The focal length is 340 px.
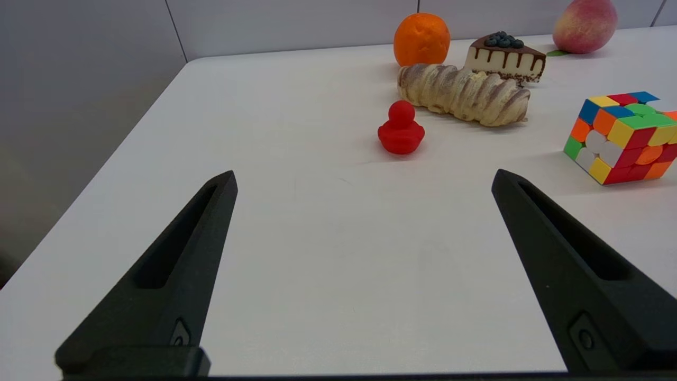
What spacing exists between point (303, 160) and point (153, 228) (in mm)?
145

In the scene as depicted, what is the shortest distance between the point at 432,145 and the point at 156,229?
26.5 cm

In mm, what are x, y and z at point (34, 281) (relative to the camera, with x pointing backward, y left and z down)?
(-246, 225, 63)

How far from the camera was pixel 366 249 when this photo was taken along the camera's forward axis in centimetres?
25.1

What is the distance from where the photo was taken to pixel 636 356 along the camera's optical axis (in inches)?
2.45

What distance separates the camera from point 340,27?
1.862 feet

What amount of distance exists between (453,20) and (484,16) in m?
0.052

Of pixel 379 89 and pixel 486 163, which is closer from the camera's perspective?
pixel 486 163

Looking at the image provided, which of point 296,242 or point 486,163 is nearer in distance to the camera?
point 296,242

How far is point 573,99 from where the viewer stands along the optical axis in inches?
15.95

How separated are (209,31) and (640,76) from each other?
24.85 inches

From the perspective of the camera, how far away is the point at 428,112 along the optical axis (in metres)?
0.398

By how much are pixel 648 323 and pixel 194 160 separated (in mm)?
363

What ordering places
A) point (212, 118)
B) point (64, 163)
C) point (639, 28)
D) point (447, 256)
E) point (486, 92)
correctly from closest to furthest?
point (447, 256) < point (486, 92) < point (212, 118) < point (639, 28) < point (64, 163)

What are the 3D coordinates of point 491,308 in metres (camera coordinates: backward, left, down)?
(-0.210, -0.091, 0.070)

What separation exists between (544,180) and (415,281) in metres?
0.162

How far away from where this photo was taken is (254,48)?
1.911 feet

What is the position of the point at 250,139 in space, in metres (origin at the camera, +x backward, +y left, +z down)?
(-0.377, 0.102, -0.062)

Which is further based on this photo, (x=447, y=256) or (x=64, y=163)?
(x=64, y=163)

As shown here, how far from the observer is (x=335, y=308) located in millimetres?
216

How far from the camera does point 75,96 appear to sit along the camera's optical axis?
613 mm

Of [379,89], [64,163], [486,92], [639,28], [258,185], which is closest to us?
[258,185]

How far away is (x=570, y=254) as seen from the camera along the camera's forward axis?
81mm
